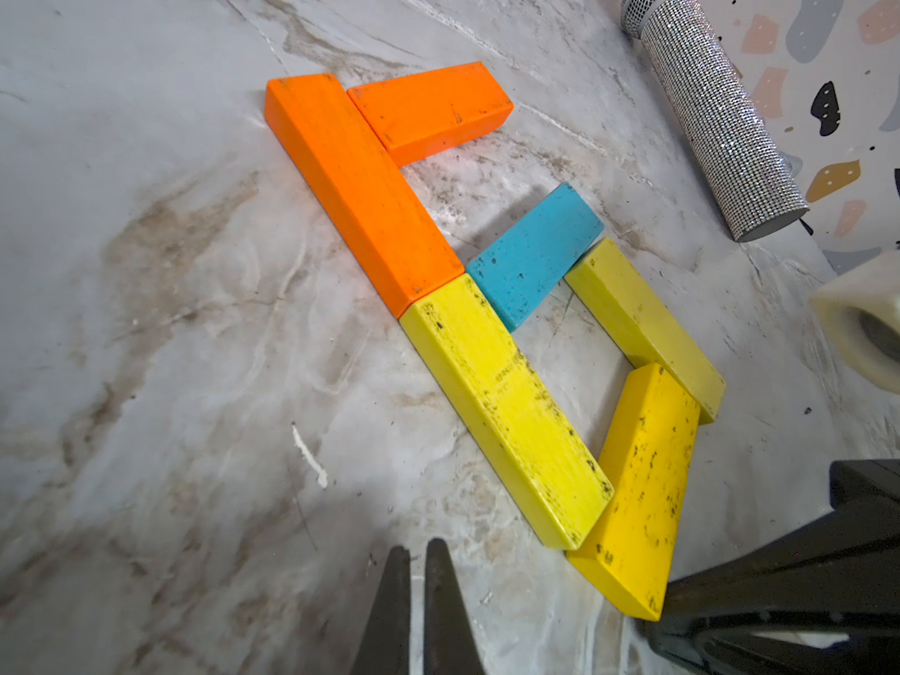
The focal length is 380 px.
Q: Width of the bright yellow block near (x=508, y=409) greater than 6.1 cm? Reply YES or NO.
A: NO
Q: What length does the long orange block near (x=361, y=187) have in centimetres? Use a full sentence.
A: Lengthwise, the long orange block near (x=361, y=187) comes in at around 8.9 cm.
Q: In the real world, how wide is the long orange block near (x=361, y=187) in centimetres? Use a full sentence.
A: In reality, the long orange block near (x=361, y=187) is 3.1 cm wide.
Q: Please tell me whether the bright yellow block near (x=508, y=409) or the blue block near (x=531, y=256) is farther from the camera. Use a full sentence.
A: For the bright yellow block near (x=508, y=409) versus the blue block near (x=531, y=256), the deeper object is the blue block.
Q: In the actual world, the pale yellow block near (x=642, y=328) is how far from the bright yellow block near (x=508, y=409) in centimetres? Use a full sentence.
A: The 3D distance between the pale yellow block near (x=642, y=328) and the bright yellow block near (x=508, y=409) comes to 9.2 cm.
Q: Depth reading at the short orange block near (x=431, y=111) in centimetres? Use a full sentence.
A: The short orange block near (x=431, y=111) is at a depth of 16.2 cm.
